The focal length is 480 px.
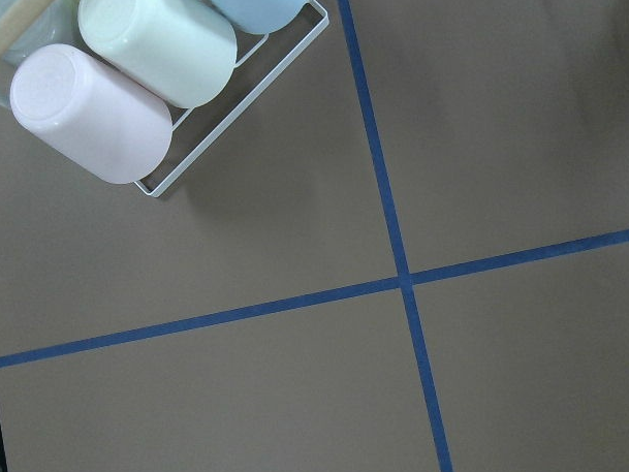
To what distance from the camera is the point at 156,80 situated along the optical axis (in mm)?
329

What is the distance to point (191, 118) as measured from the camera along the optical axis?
44.4 cm

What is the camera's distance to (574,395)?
0.389m

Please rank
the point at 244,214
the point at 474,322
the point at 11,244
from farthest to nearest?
the point at 11,244 → the point at 244,214 → the point at 474,322

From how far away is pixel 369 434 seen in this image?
0.409m

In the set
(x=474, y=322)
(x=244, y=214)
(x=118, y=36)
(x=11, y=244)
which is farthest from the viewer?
(x=11, y=244)

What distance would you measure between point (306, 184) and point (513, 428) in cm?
26.9

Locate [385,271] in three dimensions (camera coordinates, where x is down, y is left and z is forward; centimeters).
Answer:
(3.0, -6.2, 41.5)

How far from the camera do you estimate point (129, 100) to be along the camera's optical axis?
320 millimetres

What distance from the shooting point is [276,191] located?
0.432 meters

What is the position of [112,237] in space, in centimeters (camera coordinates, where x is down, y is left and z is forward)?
(0.1, 19.0, 45.1)

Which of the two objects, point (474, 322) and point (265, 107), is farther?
point (265, 107)

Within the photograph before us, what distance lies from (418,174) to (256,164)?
0.474 ft

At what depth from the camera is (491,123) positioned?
0.411 m

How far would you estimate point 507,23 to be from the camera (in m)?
0.414

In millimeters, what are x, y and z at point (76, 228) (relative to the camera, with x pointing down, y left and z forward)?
(-7, 226, 456)

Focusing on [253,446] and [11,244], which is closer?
[253,446]

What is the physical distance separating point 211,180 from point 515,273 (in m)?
0.278

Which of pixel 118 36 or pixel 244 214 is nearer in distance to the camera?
pixel 118 36

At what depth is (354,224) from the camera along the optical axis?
16.59 inches

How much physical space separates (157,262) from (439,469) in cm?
30.5

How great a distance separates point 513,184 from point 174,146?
303 mm

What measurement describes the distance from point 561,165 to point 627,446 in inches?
9.16
